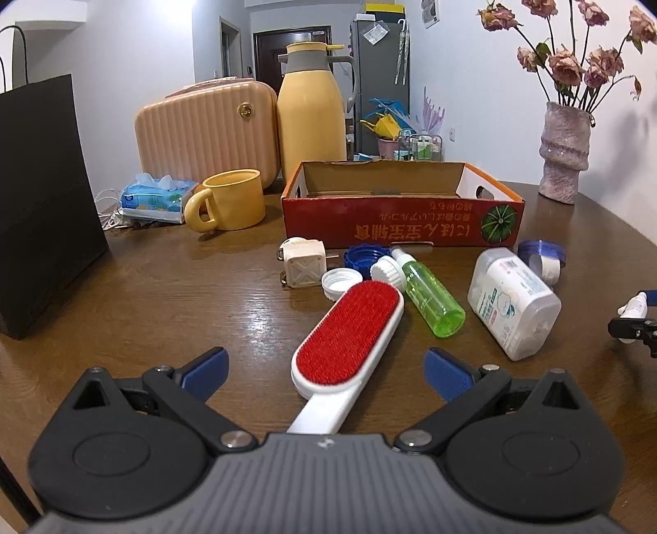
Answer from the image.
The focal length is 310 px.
Prompt: If a pointer moved straight across the picture from right to left, would it pass the plug adapter before the green bottle near (431, 297)?
Response: No.

Prompt: If crop_x is updated from the green bottle near (431, 297)'s center x to the plug adapter's center x, does the crop move toward the left or right?
Response: Left.

Prompt: If this image were projected onto a see-through screen, is the white tub near (513, 302) on the right or left for viewers behind the screen?
Response: Left.

Prompt: In a left-right mirrored copy of this photo, which side shows the white tub near (513, 302), left or right?
Response: Left.

